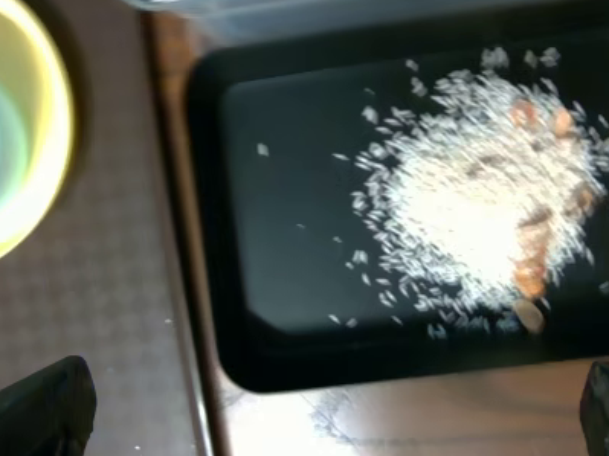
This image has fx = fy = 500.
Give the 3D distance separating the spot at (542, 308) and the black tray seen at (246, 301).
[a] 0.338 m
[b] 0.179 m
b

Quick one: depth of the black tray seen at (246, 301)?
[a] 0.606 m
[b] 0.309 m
b

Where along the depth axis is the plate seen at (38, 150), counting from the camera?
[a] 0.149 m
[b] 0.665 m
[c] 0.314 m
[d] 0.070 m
c

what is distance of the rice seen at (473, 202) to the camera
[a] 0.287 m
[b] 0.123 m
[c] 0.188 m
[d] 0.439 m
a

